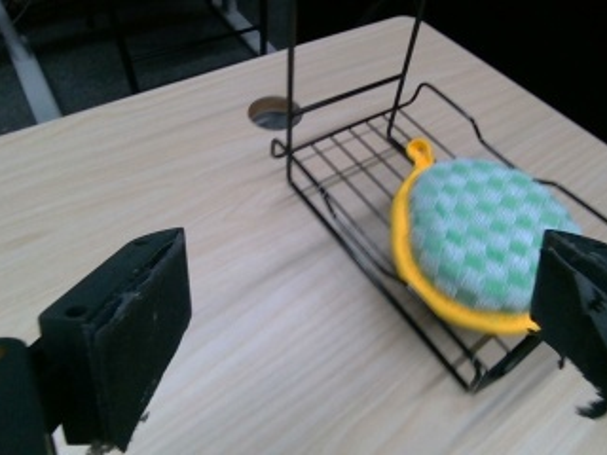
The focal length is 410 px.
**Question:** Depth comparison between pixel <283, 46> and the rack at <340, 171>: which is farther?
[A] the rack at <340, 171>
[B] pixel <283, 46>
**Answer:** B

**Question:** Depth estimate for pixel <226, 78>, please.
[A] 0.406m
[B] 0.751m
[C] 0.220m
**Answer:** A

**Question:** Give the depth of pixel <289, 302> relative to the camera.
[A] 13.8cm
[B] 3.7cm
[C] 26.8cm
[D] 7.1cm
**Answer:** C

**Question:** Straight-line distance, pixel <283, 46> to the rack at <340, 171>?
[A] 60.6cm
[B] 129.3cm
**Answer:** B

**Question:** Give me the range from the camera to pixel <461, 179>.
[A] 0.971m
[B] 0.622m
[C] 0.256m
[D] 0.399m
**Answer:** C

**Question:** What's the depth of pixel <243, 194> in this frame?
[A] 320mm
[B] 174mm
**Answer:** A

